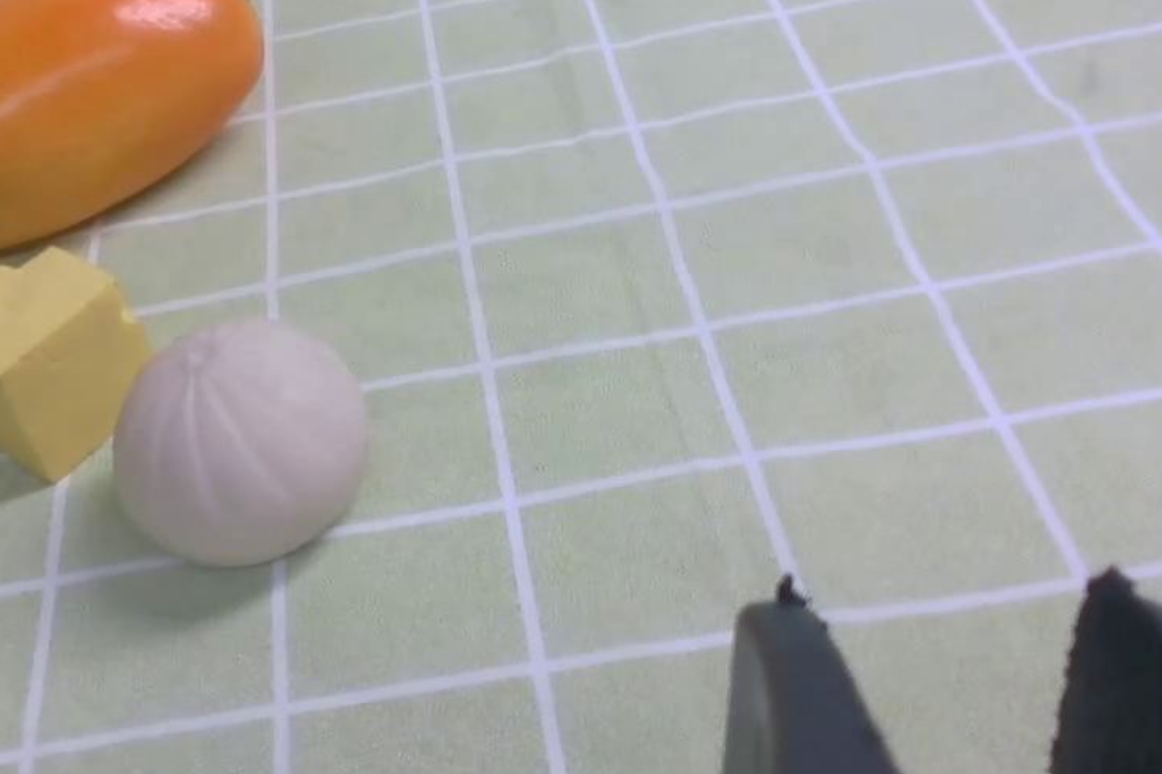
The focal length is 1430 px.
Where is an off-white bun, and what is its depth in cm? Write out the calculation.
Pixel: (244, 413)
Opposite edges: (114, 450), (368, 435)
Span in pixels = √((368 − 114)² + (450 − 435)²) = 254 px
Real span ≈ 4.9 cm
Distance from the camera = focal length × real span ÷ span in pixels = 1430 × 4.9 ÷ 254 = 27.6 cm
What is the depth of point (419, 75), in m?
0.411
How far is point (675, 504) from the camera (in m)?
0.282
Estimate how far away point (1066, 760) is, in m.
0.109
